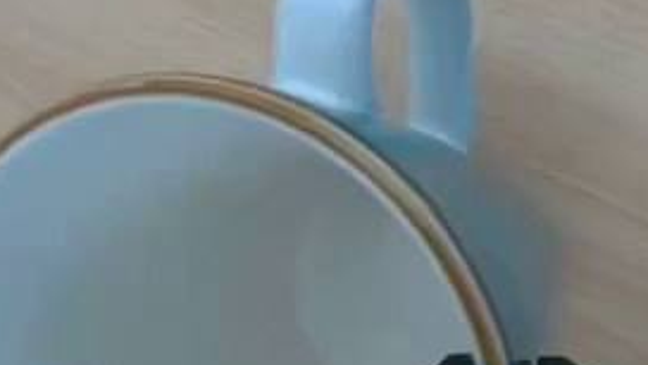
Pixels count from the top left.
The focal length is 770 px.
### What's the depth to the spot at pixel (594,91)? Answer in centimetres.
19.9 cm.

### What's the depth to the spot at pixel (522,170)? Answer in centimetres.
20.5 cm.

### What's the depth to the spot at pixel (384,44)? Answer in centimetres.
21.2 cm.

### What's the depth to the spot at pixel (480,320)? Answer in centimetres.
8.9 cm.

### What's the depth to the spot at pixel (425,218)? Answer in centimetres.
9.2 cm.

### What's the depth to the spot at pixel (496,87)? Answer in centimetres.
20.6 cm.

